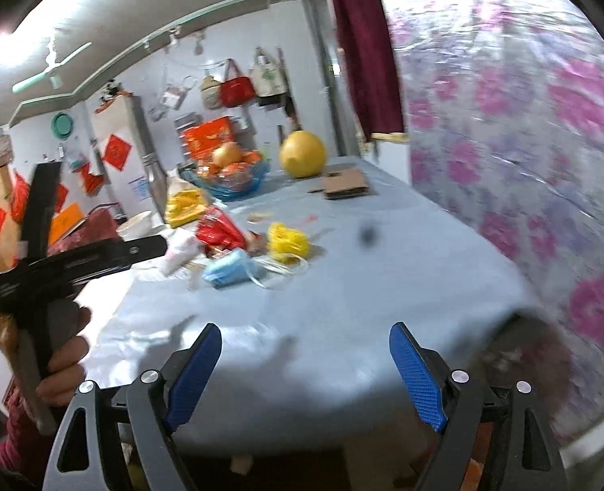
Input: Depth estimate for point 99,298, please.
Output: Somewhere near 36.3 centimetres.
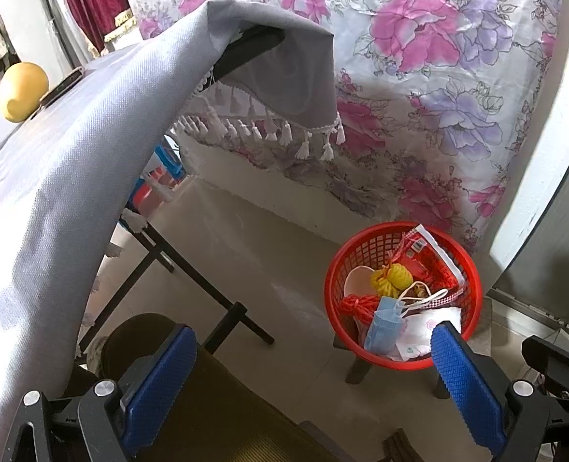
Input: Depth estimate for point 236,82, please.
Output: Somewhere near 30.2 centimetres.
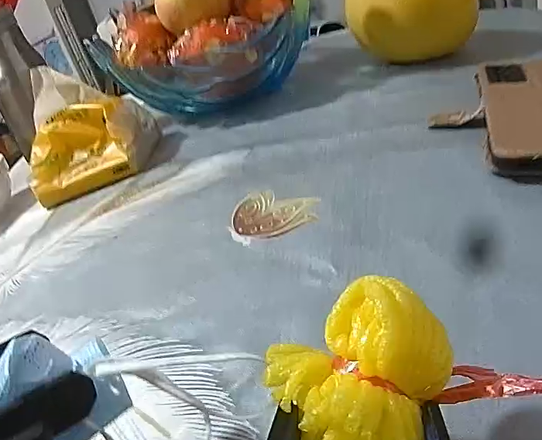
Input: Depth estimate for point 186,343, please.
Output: Somewhere near 22.7 centimetres.
